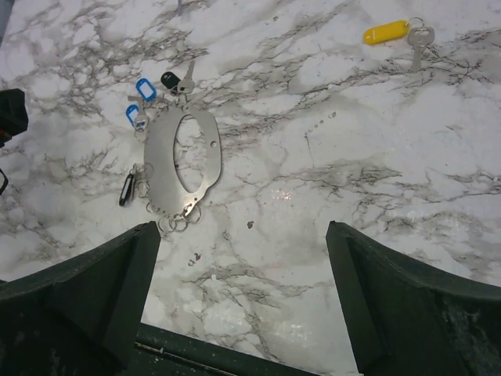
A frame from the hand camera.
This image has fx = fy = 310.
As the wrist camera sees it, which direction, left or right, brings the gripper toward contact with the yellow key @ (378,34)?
right
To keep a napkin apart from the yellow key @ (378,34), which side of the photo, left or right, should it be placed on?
left
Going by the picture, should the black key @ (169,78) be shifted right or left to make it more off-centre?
left
